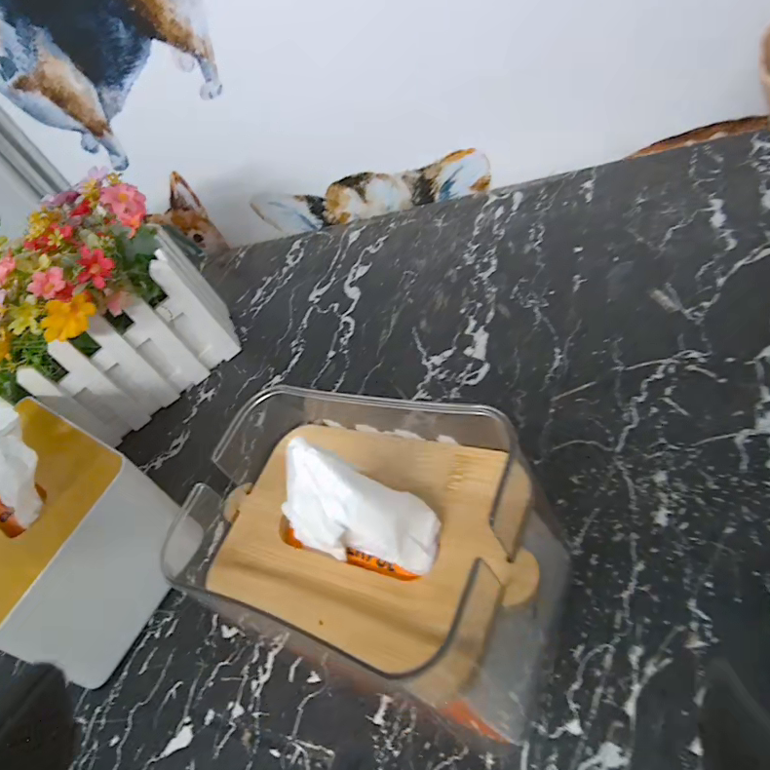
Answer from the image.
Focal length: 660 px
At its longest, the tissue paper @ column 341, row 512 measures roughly 8 cm.
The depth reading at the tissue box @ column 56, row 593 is 42 cm.
